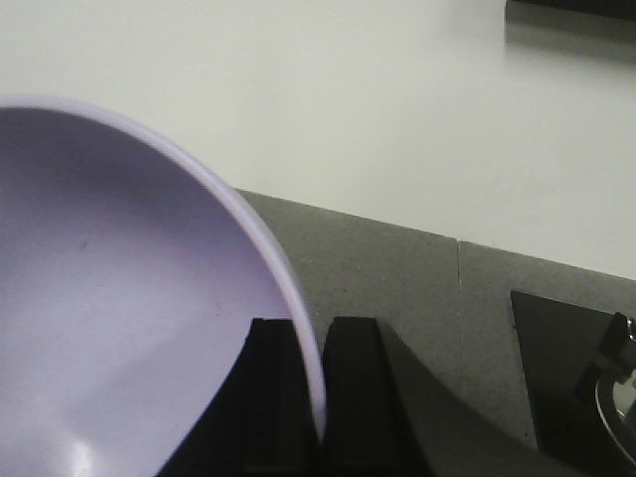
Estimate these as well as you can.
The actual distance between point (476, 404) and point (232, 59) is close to 19.9 inches.
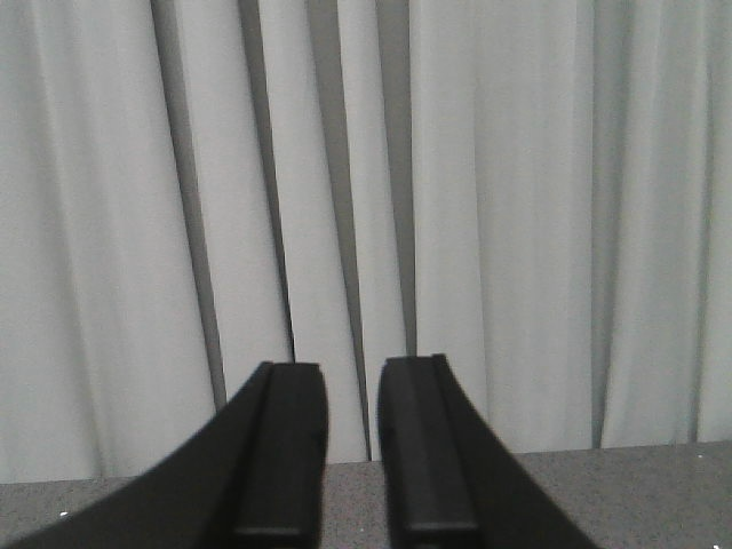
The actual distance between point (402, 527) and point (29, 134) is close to 28.4 inches.
